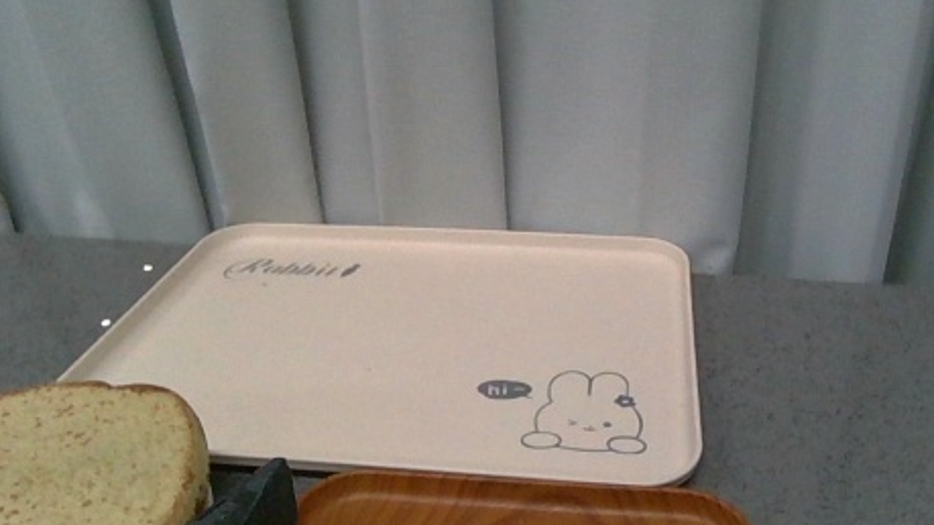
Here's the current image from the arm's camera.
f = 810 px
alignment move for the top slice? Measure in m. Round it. left: 0.22 metres, down: 0.16 metres
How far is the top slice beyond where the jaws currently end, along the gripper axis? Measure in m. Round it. ~0.17 metres
